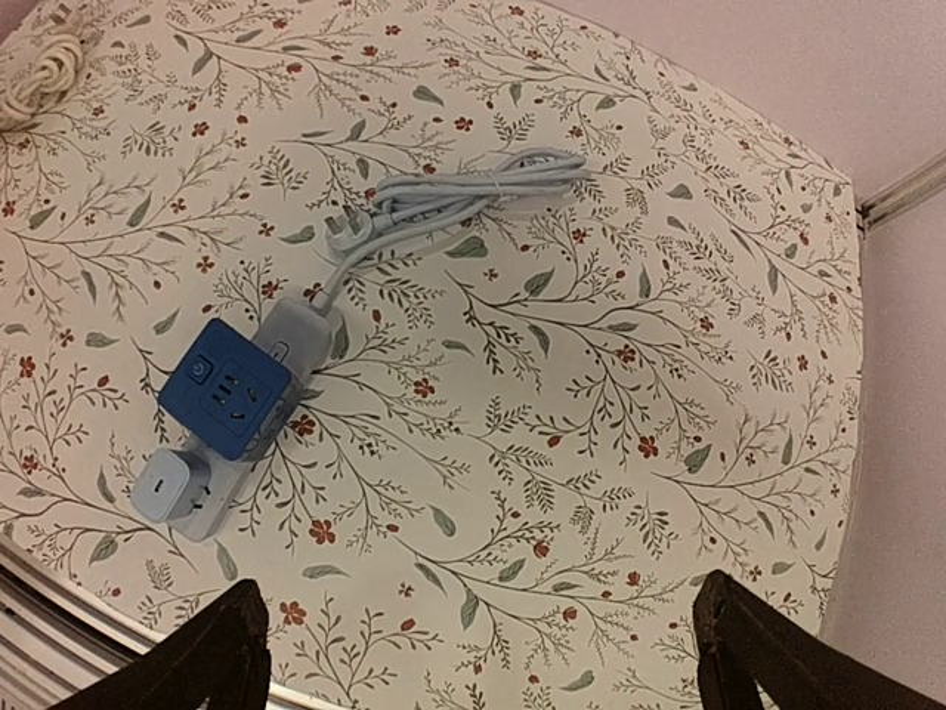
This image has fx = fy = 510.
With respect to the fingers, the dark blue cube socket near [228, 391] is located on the left.
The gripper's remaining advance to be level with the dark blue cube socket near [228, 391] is 15.2 cm.
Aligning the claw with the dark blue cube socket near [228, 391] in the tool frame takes 13.1 cm left and 3.4 cm down.
